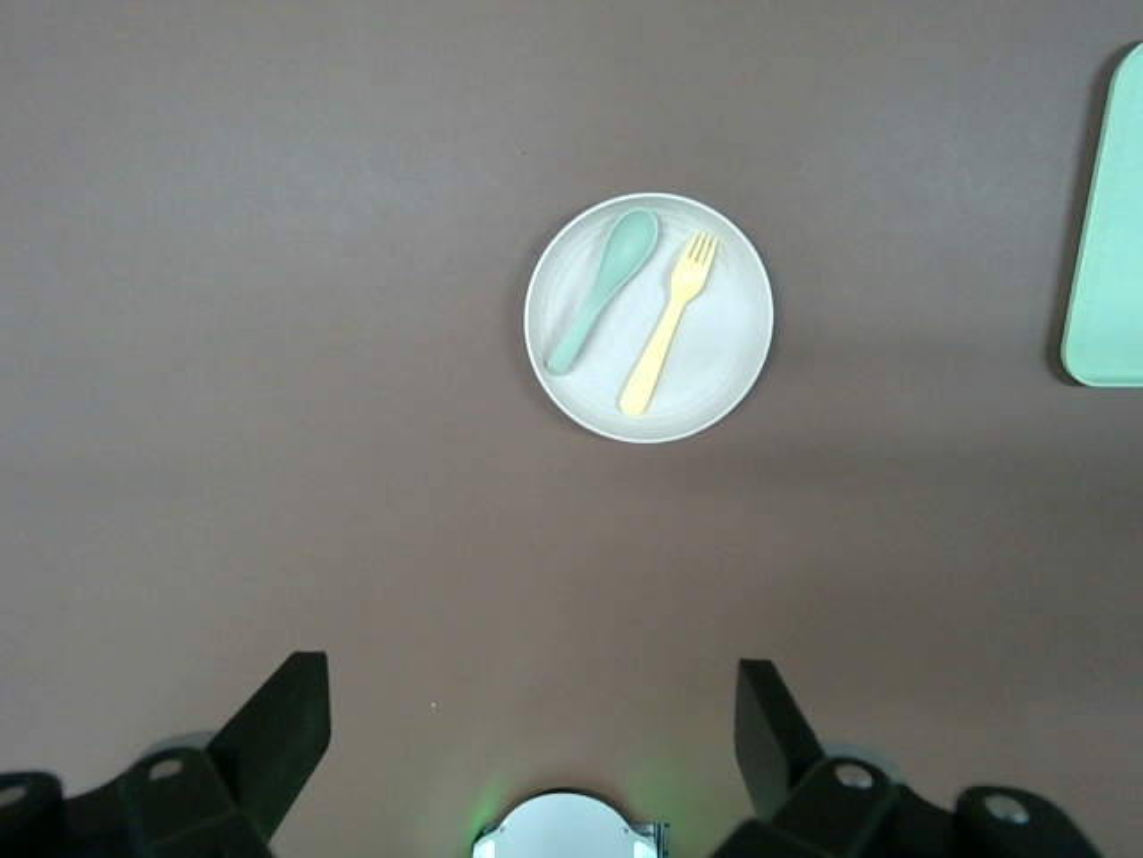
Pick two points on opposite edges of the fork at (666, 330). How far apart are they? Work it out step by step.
Physical size ~ 16.1 cm
Opposite edges: (631, 416), (707, 233)
Size in the image = sqrt((707 - 631)**2 + (416 - 233)**2) = 198 px
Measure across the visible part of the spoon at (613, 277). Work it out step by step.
Physical size ~ 14.5 cm
Opposite edges: (565, 373), (647, 210)
Size in the image = sqrt((647 - 565)**2 + (373 - 210)**2) = 182 px
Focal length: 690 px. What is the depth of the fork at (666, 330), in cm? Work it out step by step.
Distance from the camera = focal length * physical size / size in the image = 690 * 16.1 / 198 = 56.1 cm
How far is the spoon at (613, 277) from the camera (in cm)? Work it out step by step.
Distance from the camera = focal length * physical size / size in the image = 690 * 14.5 / 182 = 55.0 cm
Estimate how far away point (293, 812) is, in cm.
70.8
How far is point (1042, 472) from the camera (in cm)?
60.5
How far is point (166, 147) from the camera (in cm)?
54.9
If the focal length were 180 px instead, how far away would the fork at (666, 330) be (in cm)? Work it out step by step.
Distance from the camera = focal length * physical size / size in the image = 180 * 16.1 / 198 = 14.6 cm
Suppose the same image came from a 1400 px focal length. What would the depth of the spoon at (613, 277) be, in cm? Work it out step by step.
Distance from the camera = focal length * physical size / size in the image = 1400 * 14.5 / 182 = 111.5 cm
